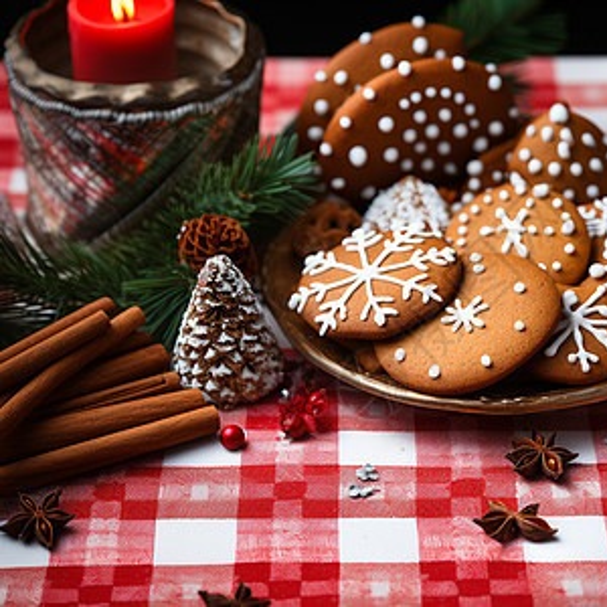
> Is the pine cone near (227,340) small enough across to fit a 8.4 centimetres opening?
yes
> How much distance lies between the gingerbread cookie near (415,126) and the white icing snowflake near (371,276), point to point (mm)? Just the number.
102
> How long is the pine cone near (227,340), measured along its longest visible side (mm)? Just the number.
64
